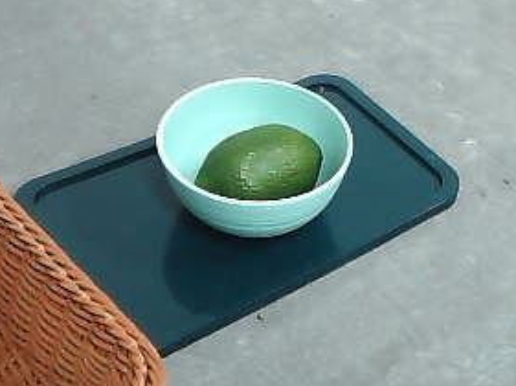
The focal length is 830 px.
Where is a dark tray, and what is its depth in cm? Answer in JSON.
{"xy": [182, 276], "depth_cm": 49.9}
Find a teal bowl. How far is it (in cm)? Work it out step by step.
Location: (213, 111)
Opposite edges: (160, 157), (351, 157)
Size in pixels = 351 - 160 = 191 px
Real size ≈ 11.7 cm
Distance from the camera = focal length · real size / size in pixels = 830 · 11.7 / 191 = 50.8 cm
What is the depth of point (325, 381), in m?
0.462
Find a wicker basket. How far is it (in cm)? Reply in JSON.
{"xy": [35, 337], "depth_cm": 43.4}
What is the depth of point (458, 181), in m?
0.586
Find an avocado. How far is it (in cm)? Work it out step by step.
Location: (267, 160)
Opposite edges: (204, 161), (320, 161)
Size in pixels = 320 - 204 = 116 px
Real size ≈ 7.2 cm
Distance from the camera = focal length · real size / size in pixels = 830 · 7.2 / 116 = 51.5 cm
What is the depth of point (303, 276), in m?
0.510
